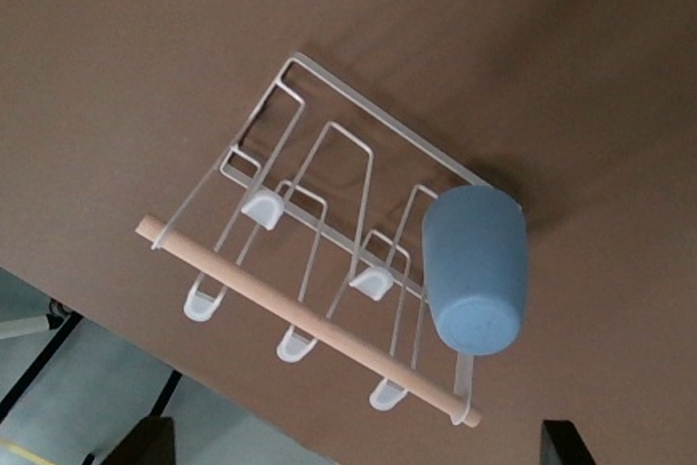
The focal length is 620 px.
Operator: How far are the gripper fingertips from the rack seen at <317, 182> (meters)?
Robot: 0.378
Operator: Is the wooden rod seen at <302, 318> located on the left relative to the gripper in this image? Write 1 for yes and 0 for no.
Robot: 1
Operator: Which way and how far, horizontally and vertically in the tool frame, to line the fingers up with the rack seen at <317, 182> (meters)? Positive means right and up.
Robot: [-0.061, 0.042]
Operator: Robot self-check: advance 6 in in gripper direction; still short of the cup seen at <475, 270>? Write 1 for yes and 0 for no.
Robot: 1
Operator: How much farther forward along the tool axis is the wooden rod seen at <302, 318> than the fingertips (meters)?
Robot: 0.216
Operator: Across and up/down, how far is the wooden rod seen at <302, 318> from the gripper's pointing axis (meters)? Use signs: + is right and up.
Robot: [-0.050, -0.032]
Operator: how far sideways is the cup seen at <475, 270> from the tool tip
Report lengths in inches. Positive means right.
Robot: 2.3
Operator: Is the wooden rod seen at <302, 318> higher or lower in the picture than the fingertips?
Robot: higher
